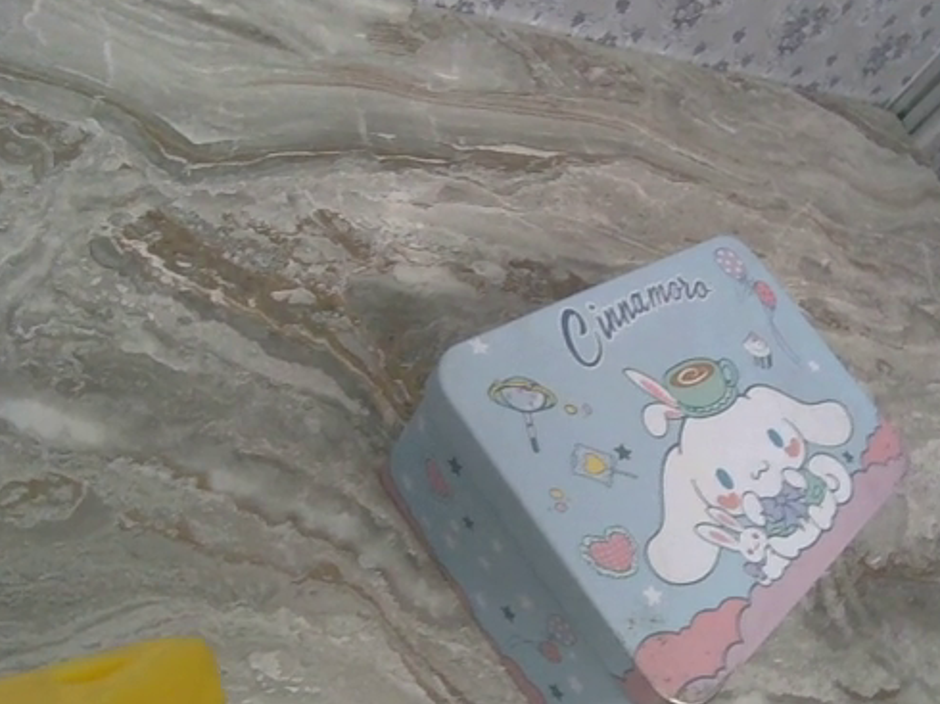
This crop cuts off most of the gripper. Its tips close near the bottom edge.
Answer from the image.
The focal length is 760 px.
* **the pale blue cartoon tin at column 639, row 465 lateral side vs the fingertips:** Right
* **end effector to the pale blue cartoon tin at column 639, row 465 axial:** 14.1 cm
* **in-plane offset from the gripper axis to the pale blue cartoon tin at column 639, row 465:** Right by 1.5 cm, down by 5.2 cm
